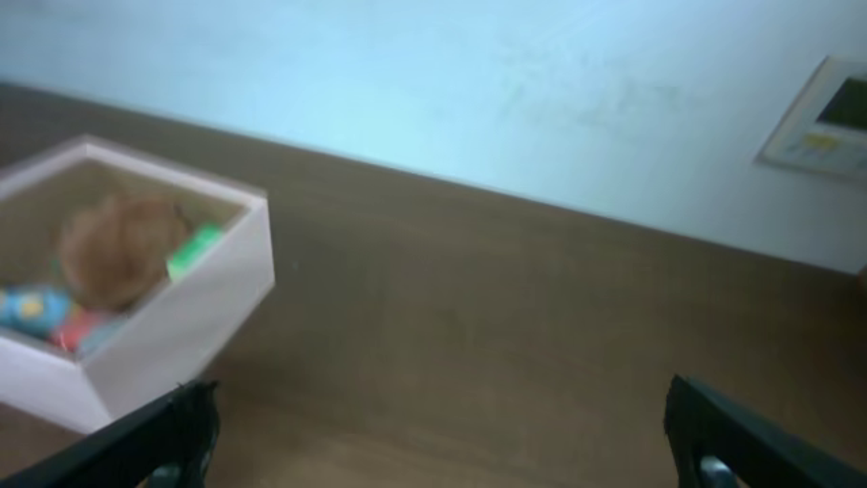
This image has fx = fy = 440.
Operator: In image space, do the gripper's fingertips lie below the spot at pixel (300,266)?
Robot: Yes.
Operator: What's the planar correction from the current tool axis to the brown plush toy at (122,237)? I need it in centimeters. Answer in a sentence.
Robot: Aligning the claw with the brown plush toy at (122,237) in the end effector's frame takes 24.6 cm to the left and 7.0 cm down.
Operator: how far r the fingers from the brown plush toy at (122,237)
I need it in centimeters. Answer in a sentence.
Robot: The Euclidean distance from the gripper fingertips to the brown plush toy at (122,237) is 35.4 cm.
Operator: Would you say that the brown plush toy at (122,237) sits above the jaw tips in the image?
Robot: Yes.
